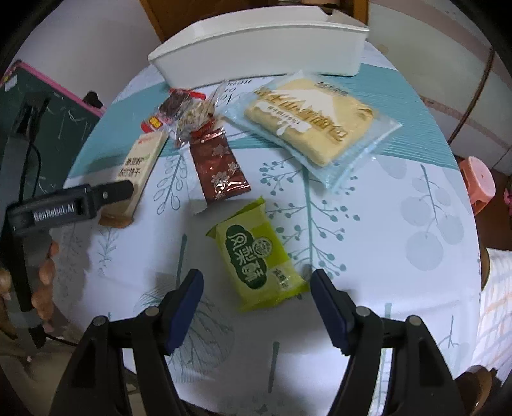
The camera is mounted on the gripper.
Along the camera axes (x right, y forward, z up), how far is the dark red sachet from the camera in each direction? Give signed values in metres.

[-0.033, 0.160, 0.045]

